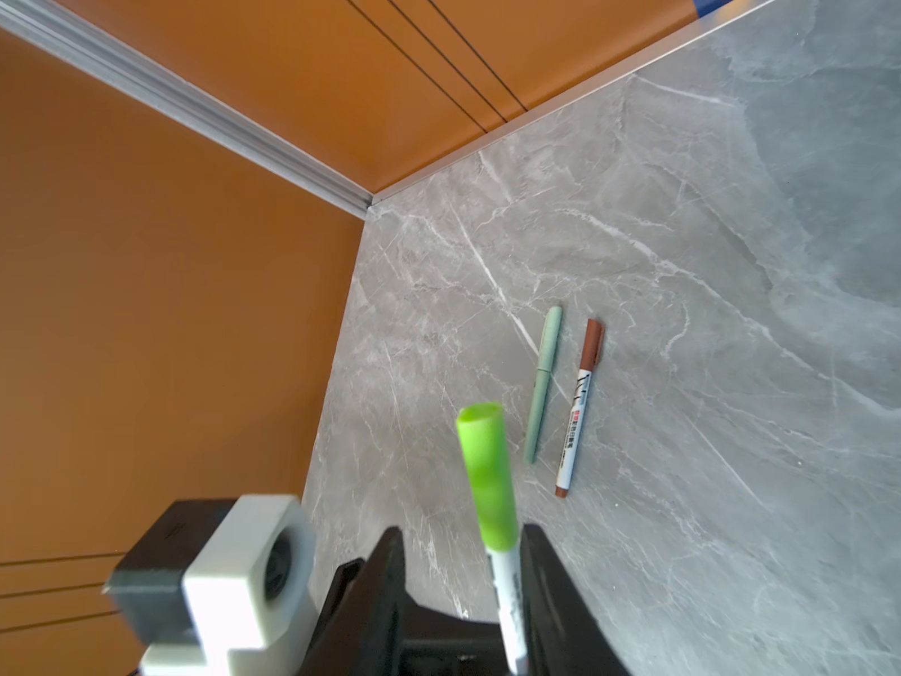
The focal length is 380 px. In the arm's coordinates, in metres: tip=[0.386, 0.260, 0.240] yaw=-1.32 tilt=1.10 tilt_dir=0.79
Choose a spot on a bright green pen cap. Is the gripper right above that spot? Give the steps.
Bright green pen cap: pixel (480, 423)
Where the gripper would land: (497, 542)
Offset right in the image ~ 0.013 m (as if seen from straight overhead; perspective puts the point's pixel left of the landing spot)
Offset up in the image ~ 0.026 m
Image right, in the arm's axes = (cos(yaw), sin(yaw)) = (cos(-1.32), sin(-1.32)) = (0.248, -0.969)
Image up, in the arm's axes = (-sin(yaw), cos(yaw)) = (0.969, 0.248)
Move = offset right * image right + offset up * image up = 0.013 * (0.248, -0.969) + 0.026 * (0.969, 0.248) = (0.028, -0.006) m
New position = tip + move = (0.386, 0.260) + (0.028, -0.006) = (0.414, 0.254) m
Distance to move = sqrt(0.028**2 + (-0.006)**2) = 0.029 m
Lined up (within 0.02 m)? 0.029 >= 0.02, so no
